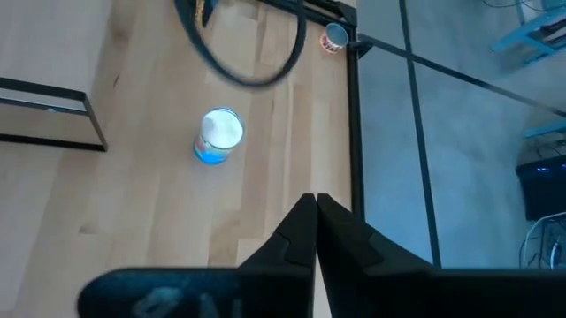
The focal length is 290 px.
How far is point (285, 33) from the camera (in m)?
0.676
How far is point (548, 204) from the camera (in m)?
2.209
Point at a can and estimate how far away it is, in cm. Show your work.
Location: (218, 138)
Edge pixels: (201, 122), (233, 148)
Apparent size = sqrt((233 - 201)**2 + (148 - 122)**2) = 41 px
Real size ~ 6.1 cm
Depth = focal length * real size / apparent size = 290 * 6.1 / 41 = 43.1 cm
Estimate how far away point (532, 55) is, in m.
3.071
